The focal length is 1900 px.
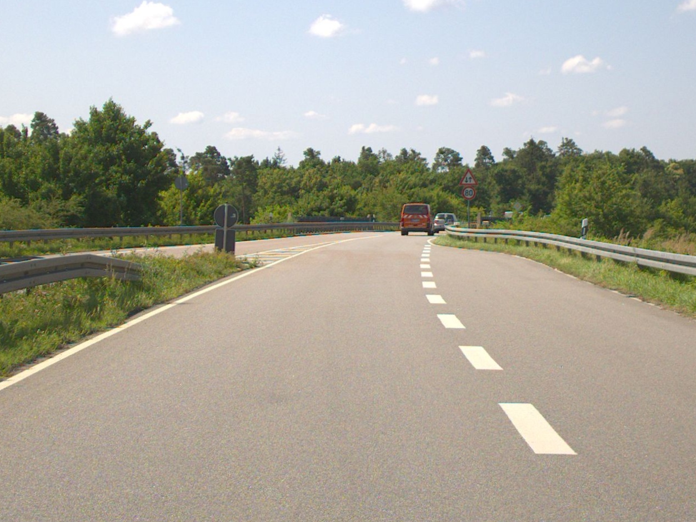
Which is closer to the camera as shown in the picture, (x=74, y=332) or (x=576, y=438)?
(x=576, y=438)

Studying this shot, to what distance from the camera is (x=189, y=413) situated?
13.8m

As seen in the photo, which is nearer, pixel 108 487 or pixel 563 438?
pixel 108 487

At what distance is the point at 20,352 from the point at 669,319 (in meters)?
11.2

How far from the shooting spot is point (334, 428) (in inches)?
508

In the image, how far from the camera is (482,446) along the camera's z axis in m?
12.1

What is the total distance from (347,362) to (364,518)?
29.0 feet

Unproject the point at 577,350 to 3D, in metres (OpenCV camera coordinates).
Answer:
(2.42, 0.93, 20.09)

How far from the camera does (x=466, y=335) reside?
22.2 metres

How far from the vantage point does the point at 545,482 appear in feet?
34.7

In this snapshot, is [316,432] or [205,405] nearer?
[316,432]

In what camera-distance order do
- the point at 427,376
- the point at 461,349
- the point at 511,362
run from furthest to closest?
the point at 461,349 → the point at 511,362 → the point at 427,376

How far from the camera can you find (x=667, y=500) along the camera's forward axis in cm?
998

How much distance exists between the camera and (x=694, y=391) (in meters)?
15.9

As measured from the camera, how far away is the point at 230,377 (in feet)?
54.3

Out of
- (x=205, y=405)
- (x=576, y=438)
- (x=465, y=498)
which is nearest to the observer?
(x=465, y=498)

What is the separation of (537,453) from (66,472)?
9.62ft

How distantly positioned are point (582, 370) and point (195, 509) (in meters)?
8.78

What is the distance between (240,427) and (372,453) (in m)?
1.60

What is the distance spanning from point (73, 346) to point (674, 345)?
6.65 metres

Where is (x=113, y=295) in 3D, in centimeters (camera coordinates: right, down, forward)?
(-296, 43, 2399)

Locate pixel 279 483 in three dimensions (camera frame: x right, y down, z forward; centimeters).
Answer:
(-38, 121, 1038)

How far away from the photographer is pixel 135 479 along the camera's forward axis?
10585 mm
